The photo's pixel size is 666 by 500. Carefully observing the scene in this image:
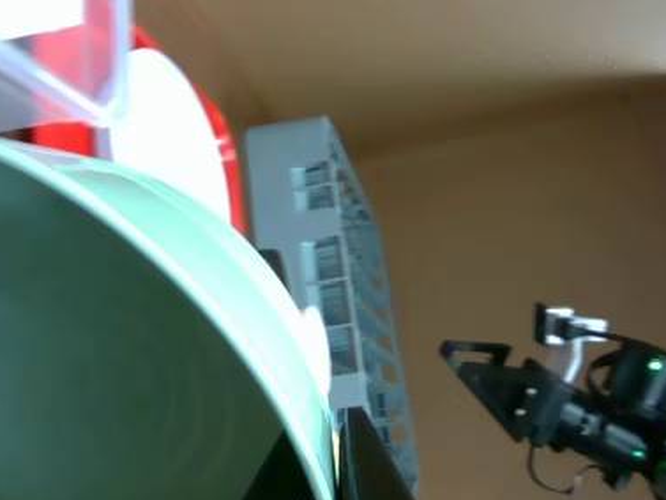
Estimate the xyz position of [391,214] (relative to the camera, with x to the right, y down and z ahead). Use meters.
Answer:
(0.121, -0.074, 1.192)

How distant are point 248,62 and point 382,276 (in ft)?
1.66

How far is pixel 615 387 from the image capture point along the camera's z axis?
22.02 inches

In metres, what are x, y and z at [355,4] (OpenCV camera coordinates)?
(0.028, -0.293, 0.672)

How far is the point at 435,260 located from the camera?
1.16 meters

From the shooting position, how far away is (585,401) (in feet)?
1.80

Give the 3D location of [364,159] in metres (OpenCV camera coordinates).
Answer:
(0.068, -0.192, 1.213)

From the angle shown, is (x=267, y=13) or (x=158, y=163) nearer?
(x=158, y=163)

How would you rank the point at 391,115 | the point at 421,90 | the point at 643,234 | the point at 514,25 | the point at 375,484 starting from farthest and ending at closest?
the point at 643,234 > the point at 391,115 > the point at 421,90 > the point at 514,25 > the point at 375,484

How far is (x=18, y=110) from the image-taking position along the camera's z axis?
0.18 meters

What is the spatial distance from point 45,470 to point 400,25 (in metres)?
0.71

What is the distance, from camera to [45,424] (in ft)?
0.40

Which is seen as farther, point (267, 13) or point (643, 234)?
point (643, 234)

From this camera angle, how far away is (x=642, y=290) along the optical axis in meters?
1.08

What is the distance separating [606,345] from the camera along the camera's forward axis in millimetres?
572

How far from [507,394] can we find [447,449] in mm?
626

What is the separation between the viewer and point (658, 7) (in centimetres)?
80.5

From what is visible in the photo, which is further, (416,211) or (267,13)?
(416,211)

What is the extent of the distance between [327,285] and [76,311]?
0.52m

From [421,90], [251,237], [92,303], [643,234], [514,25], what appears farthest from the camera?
[643,234]

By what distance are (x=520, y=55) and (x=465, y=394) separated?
2.046ft

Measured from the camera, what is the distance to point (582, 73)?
97.9cm

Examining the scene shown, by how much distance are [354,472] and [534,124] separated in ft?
3.96
